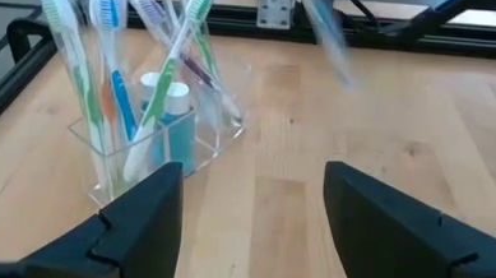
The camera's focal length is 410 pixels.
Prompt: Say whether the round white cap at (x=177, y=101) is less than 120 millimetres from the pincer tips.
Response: No.

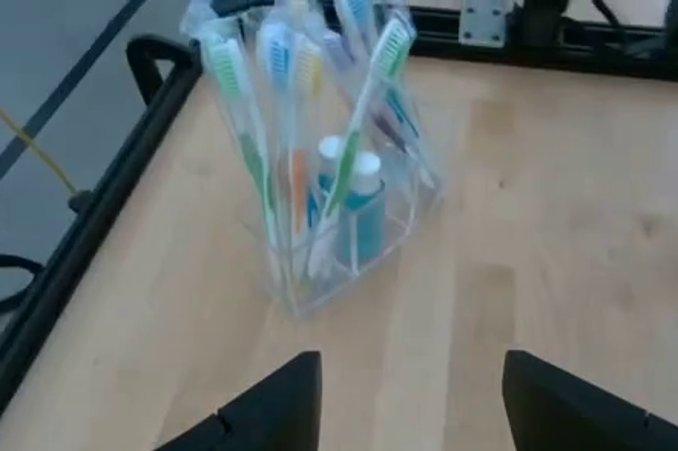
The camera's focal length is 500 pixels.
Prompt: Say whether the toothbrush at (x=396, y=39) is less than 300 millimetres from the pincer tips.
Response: Yes.

